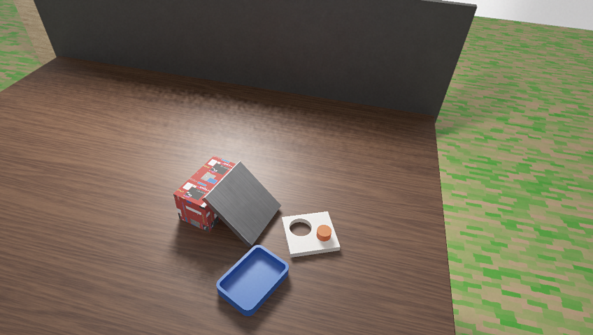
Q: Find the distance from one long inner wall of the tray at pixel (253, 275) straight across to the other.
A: About 7.0 cm.
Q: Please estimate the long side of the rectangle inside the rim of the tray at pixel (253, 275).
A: About 10.2 cm.
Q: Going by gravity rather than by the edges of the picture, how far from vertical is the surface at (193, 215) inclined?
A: About 0°.
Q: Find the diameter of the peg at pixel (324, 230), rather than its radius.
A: About 2.9 cm.
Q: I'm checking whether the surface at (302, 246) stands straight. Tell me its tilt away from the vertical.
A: About 90°.
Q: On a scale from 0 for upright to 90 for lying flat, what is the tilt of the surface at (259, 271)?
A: About 90°.
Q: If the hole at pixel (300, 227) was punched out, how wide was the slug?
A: About 4.6 cm.
